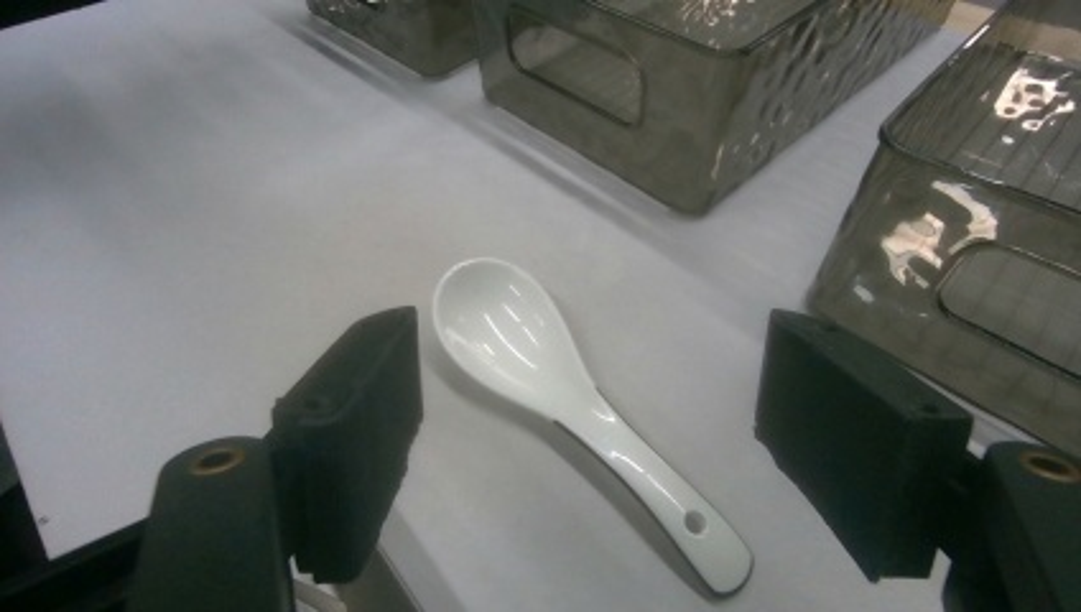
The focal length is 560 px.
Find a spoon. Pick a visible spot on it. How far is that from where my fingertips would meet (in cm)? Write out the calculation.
Where the fingertips would meet: at (583, 338), depth: about 11.2 cm
Spoon: at (506, 335), depth: about 19.7 cm
Forward = object depth - fingertip depth = 19.7 - 11.2 = 8.5 cm
Right of the fingertips: about -2.1 cm
Down from the fingertips: about 0.4 cm
Straight-line distance = sqrt(forward^2 + right^2 + down^2) = sqrt(8.5^2 + (-2.1)^2 + 0.4^2) = 8.8 cm
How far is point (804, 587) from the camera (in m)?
0.155
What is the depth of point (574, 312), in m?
0.217
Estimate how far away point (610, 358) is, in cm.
20.4
